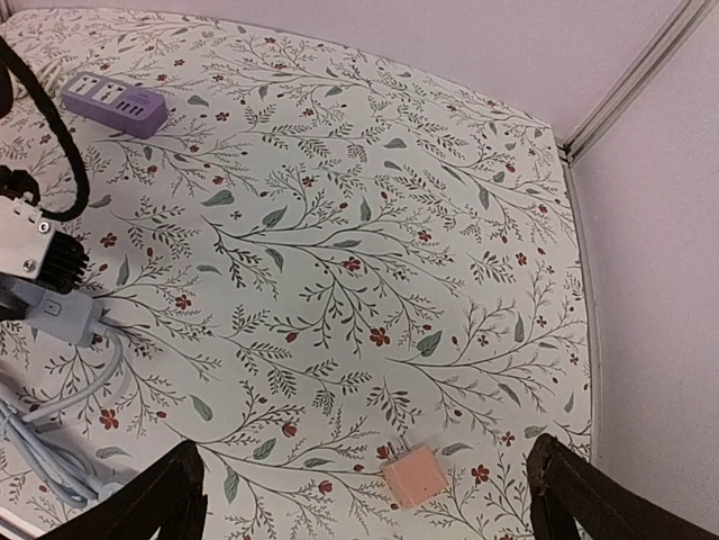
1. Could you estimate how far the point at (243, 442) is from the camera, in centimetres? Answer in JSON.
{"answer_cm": 27.6}
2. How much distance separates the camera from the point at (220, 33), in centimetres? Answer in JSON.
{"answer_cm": 49.6}
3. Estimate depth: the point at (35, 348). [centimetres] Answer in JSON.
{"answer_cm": 25.4}
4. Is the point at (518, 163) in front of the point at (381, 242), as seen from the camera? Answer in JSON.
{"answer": false}
